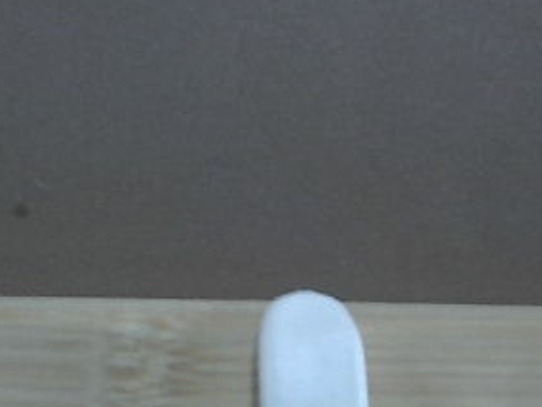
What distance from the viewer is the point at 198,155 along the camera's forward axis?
0.163 meters

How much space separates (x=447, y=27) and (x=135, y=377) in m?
0.084

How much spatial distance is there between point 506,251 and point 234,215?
2.01 inches

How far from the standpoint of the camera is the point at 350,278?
0.538 feet

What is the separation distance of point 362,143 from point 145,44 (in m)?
0.044

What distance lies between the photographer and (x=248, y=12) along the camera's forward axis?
0.162 meters

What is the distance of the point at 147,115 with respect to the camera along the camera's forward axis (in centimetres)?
16.3

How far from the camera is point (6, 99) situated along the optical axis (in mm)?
162

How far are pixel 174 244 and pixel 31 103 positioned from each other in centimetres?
3.7

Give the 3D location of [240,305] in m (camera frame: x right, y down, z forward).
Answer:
(-0.005, 0.017, 0.148)

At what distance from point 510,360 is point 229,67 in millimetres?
72

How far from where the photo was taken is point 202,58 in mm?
162

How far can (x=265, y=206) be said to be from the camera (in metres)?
0.163

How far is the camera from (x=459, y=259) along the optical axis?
16.4 centimetres

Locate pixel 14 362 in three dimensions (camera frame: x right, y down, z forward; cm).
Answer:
(-4.3, 2.7, 14.6)

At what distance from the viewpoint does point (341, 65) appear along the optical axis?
0.162m

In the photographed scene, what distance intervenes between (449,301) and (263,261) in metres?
0.036

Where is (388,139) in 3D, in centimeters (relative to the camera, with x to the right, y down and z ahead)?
(2.2, -1.2, 16.3)
